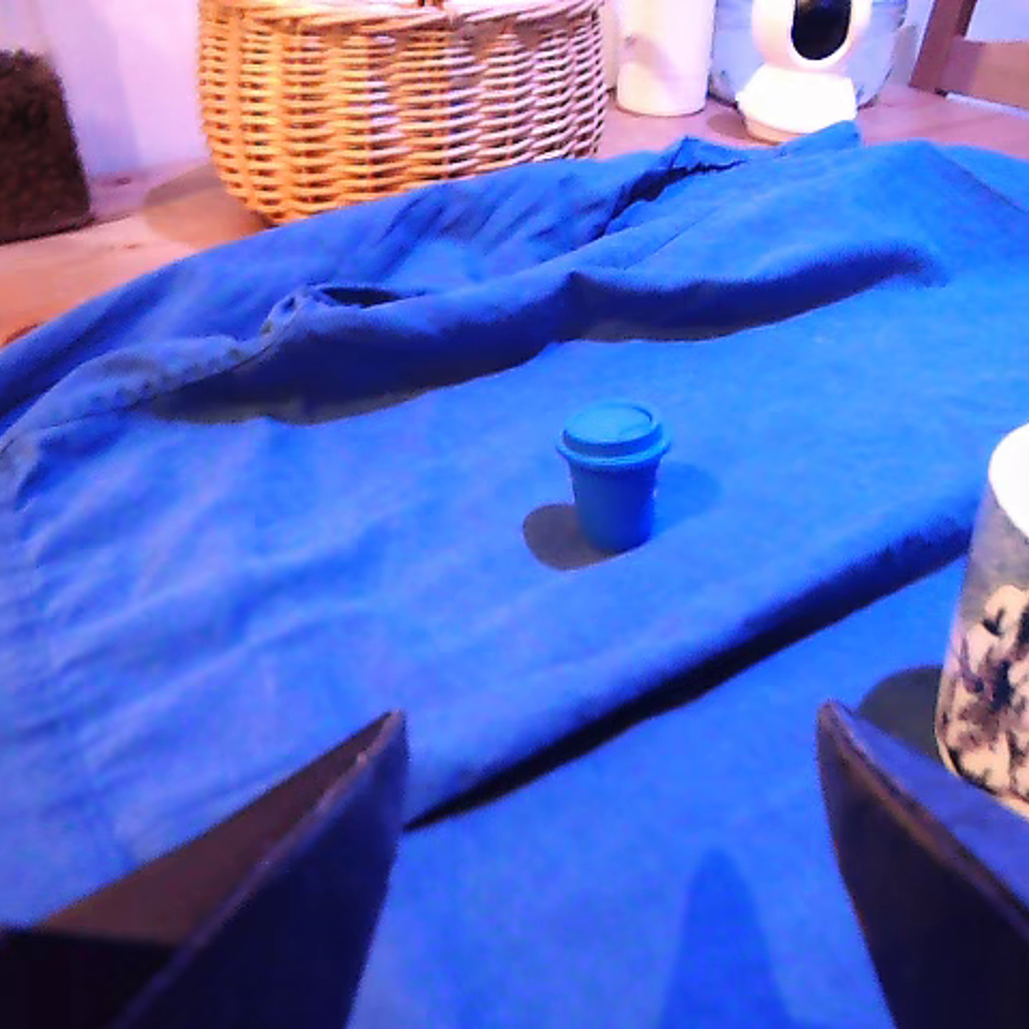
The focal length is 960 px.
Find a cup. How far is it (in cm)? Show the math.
Position in the image: (614, 444)
Endpoints: (601, 401), (642, 541)
Span in the image = √((642 − 601)² + (541 − 401)²) = 146 px
Real span ≈ 4.8 cm
Distance from the camera = focal length × real span ÷ span in the image = 960 × 4.8 ÷ 146 = 31.6 cm
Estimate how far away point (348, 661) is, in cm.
27.0
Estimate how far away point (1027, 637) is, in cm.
20.4
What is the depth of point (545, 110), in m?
0.51
